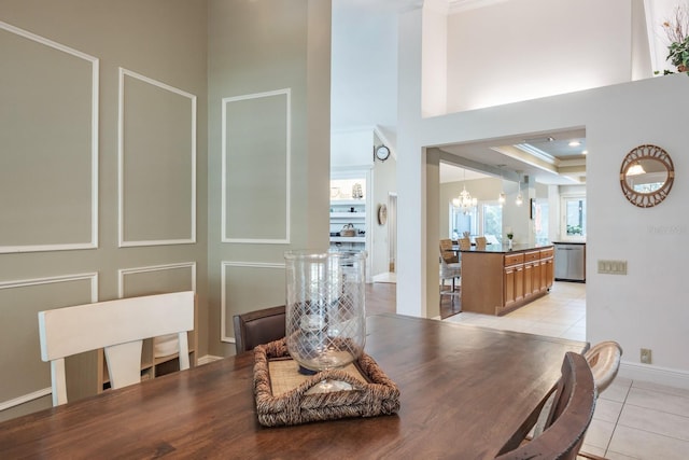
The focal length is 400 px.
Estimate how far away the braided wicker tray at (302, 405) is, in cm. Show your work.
Opposite edges: (253, 403), (398, 387)
Actual size ≈ 33.3 cm
Apparent size = sqrt((398 - 253)^2 + (403 - 387)^2) = 146 px
Distance = focal length * actual size / apparent size = 400 * 33.3 / 146 = 91.2 cm
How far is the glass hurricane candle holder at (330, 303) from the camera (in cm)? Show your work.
Opposite edges: (323, 251), (325, 370)
Actual size ≈ 32.1 cm
Apparent size = sqrt((325 - 323)^2 + (370 - 251)^2) = 119 px
Distance = focal length * actual size / apparent size = 400 * 32.1 / 119 = 107.9 cm
